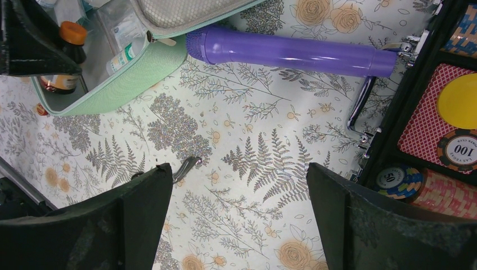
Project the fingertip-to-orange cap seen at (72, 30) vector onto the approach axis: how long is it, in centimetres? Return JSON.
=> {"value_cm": 22.7}
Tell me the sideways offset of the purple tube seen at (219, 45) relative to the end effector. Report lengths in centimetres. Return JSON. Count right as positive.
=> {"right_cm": -2.4}
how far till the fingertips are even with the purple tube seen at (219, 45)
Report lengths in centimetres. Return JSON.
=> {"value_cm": 18.2}
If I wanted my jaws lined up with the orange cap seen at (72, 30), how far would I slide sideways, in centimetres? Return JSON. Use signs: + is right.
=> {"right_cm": -22.0}
